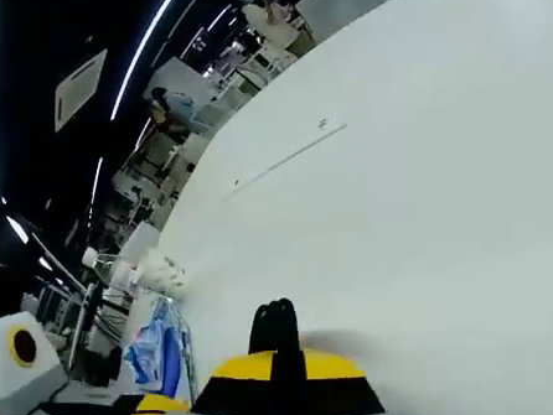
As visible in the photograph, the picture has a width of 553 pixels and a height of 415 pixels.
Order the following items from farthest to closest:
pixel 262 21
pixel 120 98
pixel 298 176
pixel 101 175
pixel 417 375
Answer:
pixel 101 175 → pixel 120 98 → pixel 262 21 → pixel 298 176 → pixel 417 375

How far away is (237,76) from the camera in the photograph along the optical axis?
11.169 ft

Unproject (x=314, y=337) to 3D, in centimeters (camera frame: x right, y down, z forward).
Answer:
(2.6, 8.8, 16.0)

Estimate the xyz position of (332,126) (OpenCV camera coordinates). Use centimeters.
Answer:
(7.1, -10.3, 31.6)

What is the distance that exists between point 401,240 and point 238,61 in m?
3.639

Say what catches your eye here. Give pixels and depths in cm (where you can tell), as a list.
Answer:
- bench [466, 192]: 13.1 cm
- cable [277, 322]
- paper cup [159, 273]: 35.3 cm
- blue bag [154, 343]: 27.9 cm

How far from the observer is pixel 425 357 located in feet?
0.322

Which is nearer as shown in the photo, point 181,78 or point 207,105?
point 207,105

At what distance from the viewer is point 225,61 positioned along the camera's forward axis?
10.372 ft

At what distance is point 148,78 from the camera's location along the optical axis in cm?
466.3

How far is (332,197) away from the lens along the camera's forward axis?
0.770 feet

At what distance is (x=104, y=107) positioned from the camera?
390.1 centimetres

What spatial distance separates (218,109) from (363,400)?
2963 millimetres

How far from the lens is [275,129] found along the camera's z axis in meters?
0.489

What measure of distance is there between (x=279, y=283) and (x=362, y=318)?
95mm

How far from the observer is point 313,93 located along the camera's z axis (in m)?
0.455

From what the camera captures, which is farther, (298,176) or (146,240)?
(146,240)

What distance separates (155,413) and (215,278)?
229 millimetres
